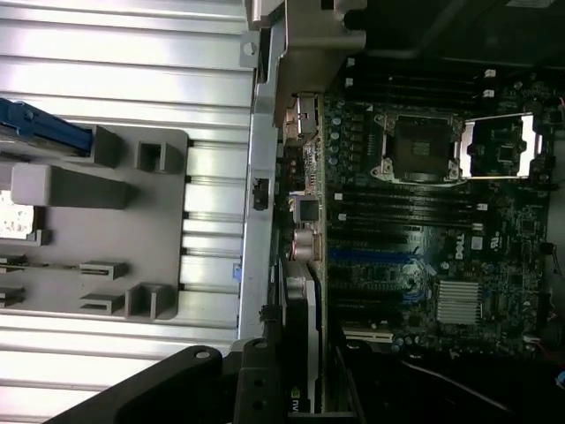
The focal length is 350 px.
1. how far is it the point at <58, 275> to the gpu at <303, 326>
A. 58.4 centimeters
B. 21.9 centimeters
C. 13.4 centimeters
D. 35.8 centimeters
D
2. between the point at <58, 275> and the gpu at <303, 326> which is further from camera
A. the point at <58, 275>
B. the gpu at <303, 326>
A
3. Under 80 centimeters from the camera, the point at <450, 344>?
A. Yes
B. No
A
